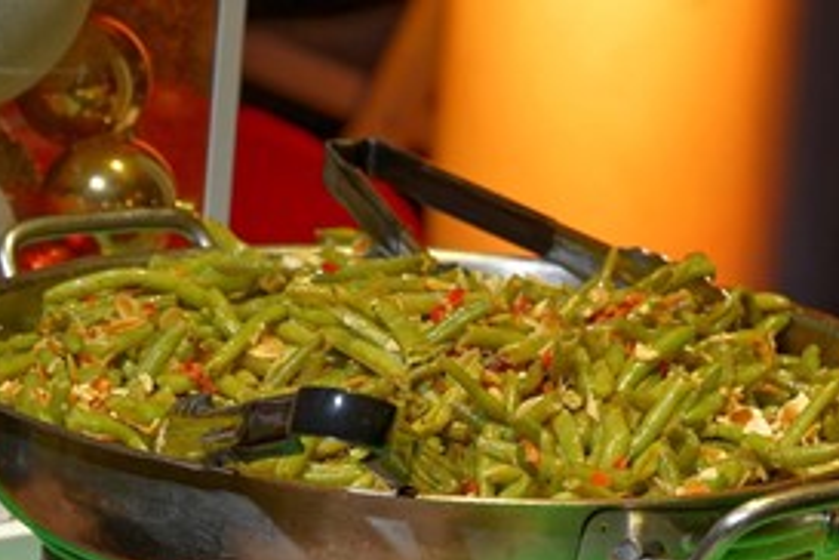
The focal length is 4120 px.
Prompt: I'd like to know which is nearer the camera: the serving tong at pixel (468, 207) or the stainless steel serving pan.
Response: That would be the stainless steel serving pan.

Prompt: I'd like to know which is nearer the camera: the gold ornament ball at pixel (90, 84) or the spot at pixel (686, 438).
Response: That would be the spot at pixel (686, 438).

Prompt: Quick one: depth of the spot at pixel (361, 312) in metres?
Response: Somewhere near 1.91 meters.

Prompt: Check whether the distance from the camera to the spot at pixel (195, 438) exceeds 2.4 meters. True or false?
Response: False

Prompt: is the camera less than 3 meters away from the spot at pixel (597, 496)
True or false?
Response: True

